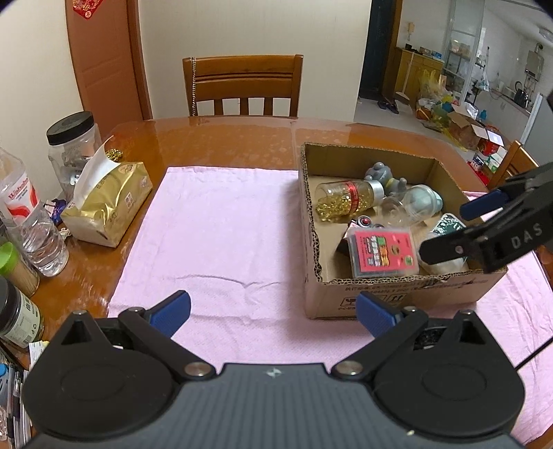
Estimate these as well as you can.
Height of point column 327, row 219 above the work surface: 1.8 cm
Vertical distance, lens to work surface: 25.6 cm
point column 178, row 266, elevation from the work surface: 0.0 cm
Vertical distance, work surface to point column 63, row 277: 0.0 cm
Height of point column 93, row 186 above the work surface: 6.9 cm
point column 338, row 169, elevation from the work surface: 2.8 cm
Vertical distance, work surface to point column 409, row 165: 5.1 cm
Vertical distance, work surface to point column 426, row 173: 4.0 cm
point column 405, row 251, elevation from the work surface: 6.1 cm
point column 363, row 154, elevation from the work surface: 5.9 cm
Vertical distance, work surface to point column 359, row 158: 5.1 cm
